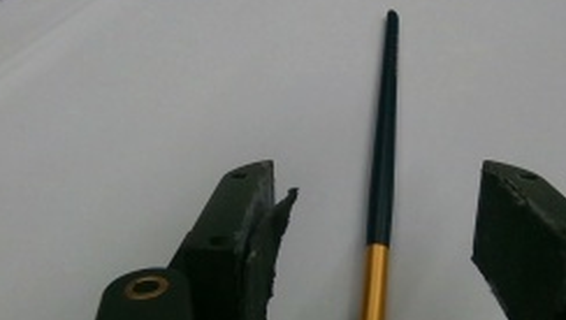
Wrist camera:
Prompt: what depth is the brush at 381,124 at
Response: Roughly 181 millimeters.

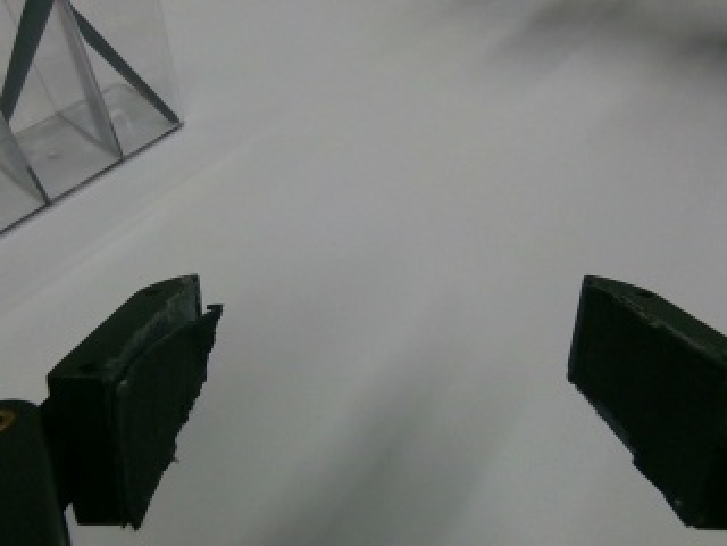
Prompt: what depth is point 276,310 at
Response: Roughly 205 millimeters.

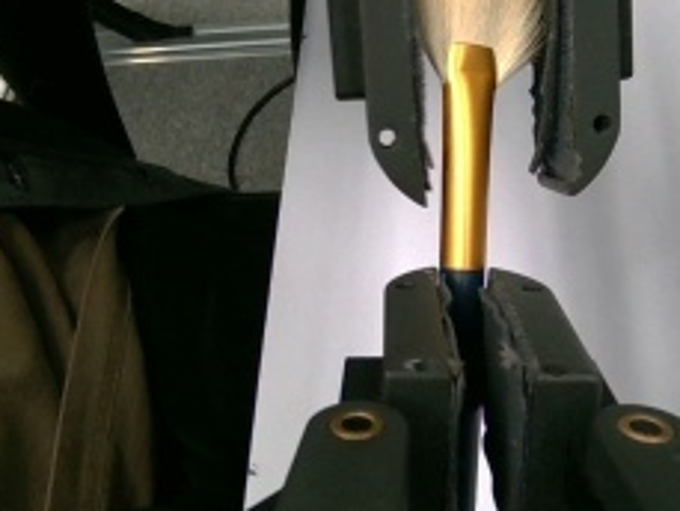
Prompt: what depth is point 54,456 at
Response: Roughly 308 millimeters.

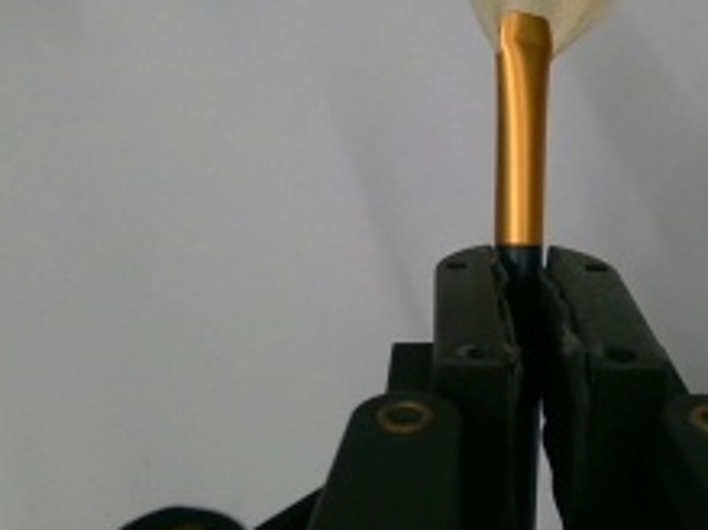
Prompt: what depth is point 98,492 at
Response: Roughly 175 millimeters.

